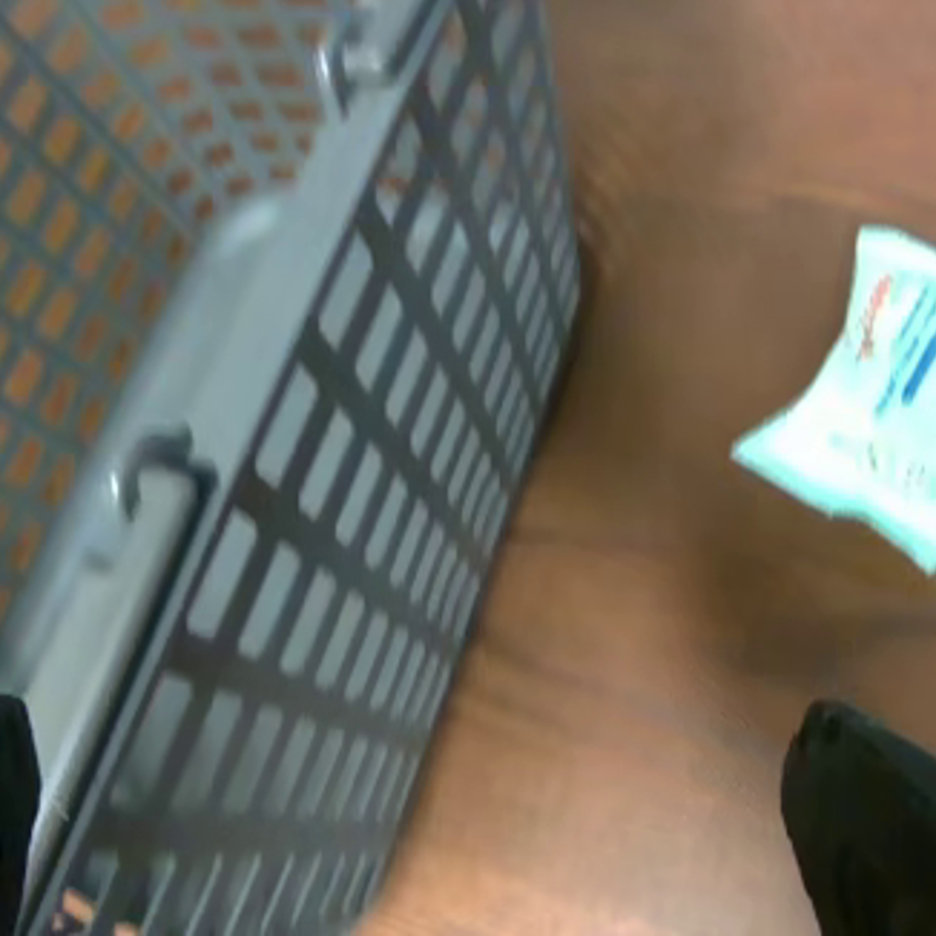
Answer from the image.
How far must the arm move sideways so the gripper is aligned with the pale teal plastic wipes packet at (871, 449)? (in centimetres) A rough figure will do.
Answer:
Right by 19 centimetres
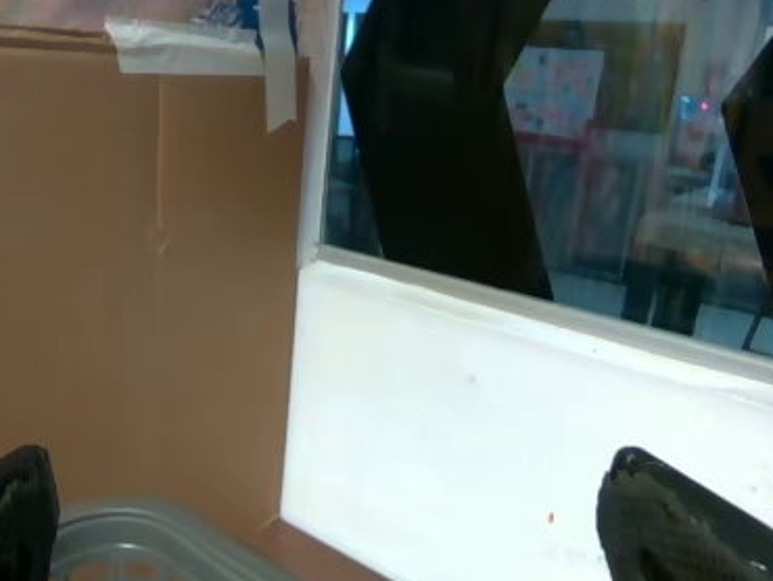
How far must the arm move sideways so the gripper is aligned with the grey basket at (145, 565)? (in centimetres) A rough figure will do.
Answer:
Left by 13 centimetres
